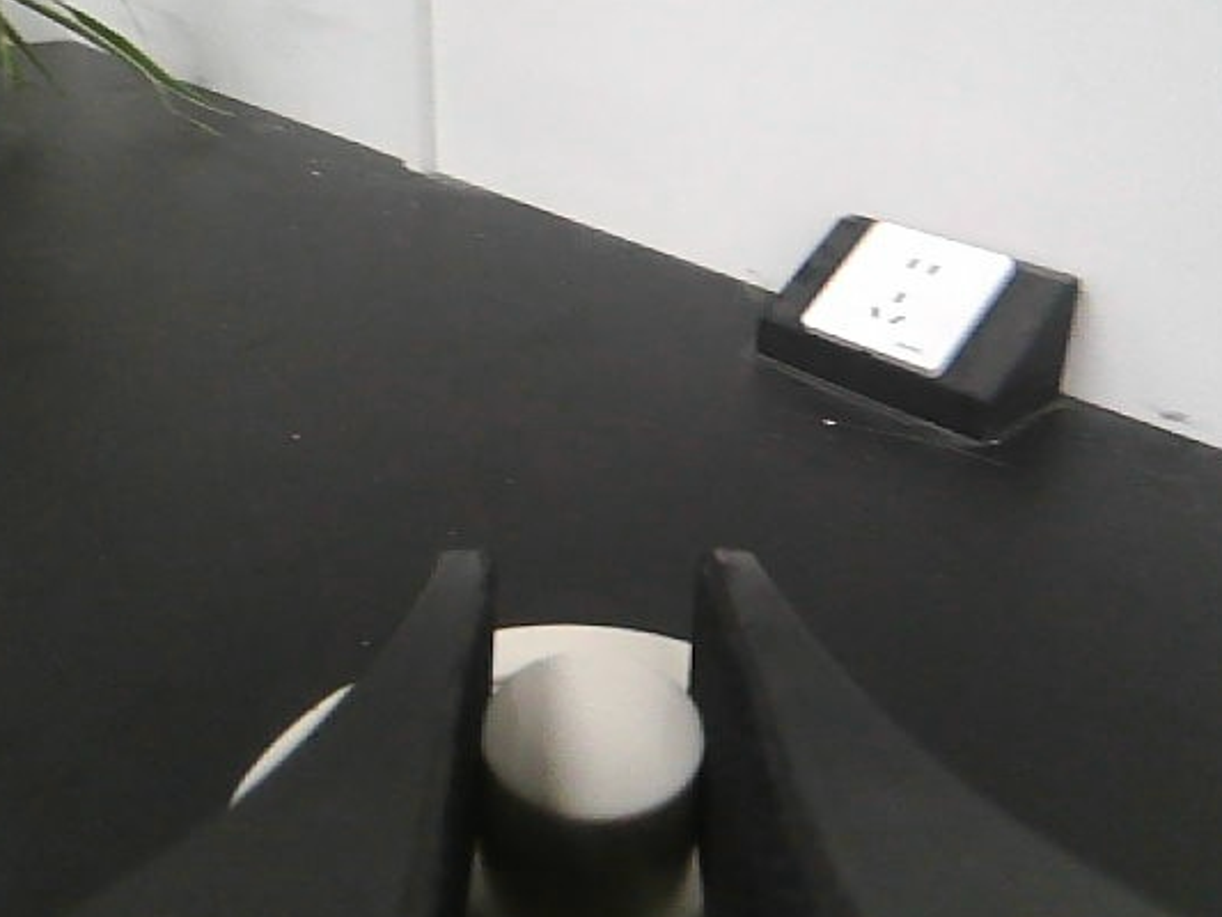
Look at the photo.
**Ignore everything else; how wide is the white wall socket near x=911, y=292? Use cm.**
~8.7 cm.

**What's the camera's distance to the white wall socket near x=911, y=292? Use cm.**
~63.0 cm.

